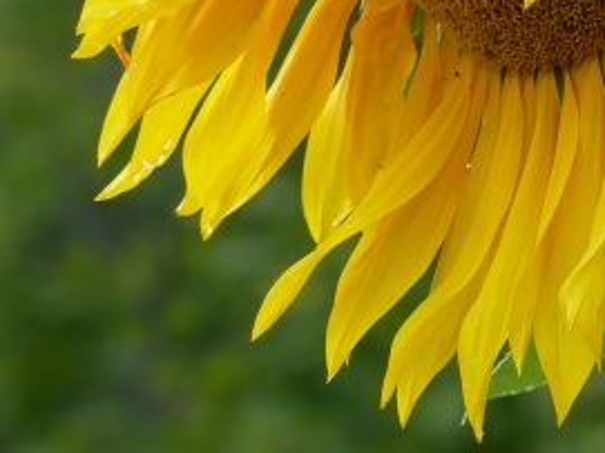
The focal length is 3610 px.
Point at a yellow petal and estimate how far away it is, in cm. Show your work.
Location: (507, 257)
Endpoints: (476, 431), (552, 79)
Size in pixels = sqrt((552 - 476)**2 + (431 - 79)**2) = 360 px
Real size ~ 10.6 cm
Depth = focal length * real size / size in pixels = 3610 * 10.6 / 360 = 106.3 cm
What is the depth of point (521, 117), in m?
1.11
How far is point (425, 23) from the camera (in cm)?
113.6
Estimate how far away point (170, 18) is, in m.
1.08
